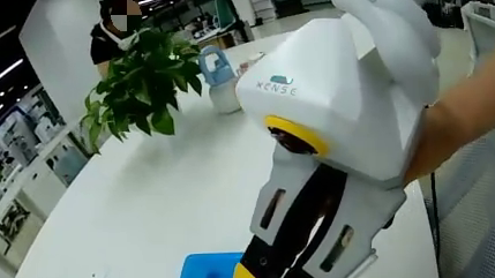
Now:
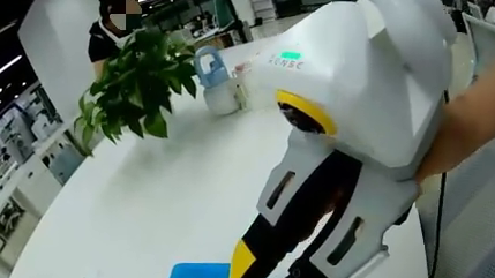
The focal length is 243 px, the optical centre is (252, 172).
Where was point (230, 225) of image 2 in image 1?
[239, 217]
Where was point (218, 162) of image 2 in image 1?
[225, 157]
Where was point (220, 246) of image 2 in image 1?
[230, 237]
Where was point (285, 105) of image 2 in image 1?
moved
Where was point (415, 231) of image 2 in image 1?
[421, 214]
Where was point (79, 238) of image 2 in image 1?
[86, 235]
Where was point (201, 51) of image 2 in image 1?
[205, 50]
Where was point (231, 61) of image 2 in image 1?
[235, 60]
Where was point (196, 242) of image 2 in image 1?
[206, 234]
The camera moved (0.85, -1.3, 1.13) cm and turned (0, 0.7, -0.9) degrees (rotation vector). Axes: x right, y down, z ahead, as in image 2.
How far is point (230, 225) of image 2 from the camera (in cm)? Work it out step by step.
Match in image 1: (239, 217)
Lens distortion: small
With the camera's turn undone = (239, 217) rotated by (0, -0.7, 0.9) degrees = (235, 217)
Parallax in y = 217 - 225 = -8 px, too small to triangulate
Depth ≈ 39.6 cm
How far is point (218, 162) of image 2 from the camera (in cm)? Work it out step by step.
Match in image 1: (225, 157)
Lens distortion: small
With the camera's turn undone = (225, 157) rotated by (0, -0.7, 0.9) degrees = (222, 157)
Parallax in y = 157 - 162 = -5 px, too small to triangulate
Depth ≈ 53.6 cm
